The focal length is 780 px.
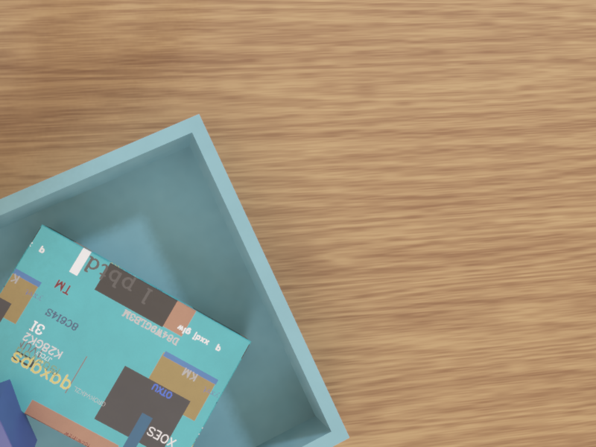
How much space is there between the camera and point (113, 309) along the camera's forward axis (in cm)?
64.9

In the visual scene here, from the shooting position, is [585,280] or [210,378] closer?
[210,378]

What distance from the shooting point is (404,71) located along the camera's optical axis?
2.496 feet

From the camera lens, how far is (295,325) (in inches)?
25.68

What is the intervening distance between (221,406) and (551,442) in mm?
327

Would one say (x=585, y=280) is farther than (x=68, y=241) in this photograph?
Yes

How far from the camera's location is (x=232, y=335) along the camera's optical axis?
26.12 inches

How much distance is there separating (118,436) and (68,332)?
0.096 metres

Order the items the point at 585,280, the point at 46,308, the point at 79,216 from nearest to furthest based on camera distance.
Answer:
the point at 46,308, the point at 79,216, the point at 585,280

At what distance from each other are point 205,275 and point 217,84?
17.9 cm

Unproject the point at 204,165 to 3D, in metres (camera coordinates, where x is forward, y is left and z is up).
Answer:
(0.669, 0.081, 0.050)

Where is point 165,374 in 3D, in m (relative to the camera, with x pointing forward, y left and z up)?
(0.652, 0.112, -0.127)

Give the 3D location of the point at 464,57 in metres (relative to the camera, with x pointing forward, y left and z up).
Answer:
(0.772, -0.166, 0.165)

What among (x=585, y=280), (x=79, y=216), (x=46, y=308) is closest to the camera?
(x=46, y=308)

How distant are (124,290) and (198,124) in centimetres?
15.3

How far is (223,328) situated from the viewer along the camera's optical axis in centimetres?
66.3

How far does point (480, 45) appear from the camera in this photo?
2.544 ft

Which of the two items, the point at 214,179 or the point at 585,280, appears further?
the point at 585,280

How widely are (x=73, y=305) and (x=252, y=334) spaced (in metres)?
0.166

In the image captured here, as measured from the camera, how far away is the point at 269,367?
2.357ft

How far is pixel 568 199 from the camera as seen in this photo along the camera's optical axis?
30.75 inches

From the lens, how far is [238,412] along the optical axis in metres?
0.711

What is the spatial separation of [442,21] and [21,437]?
21.24 inches
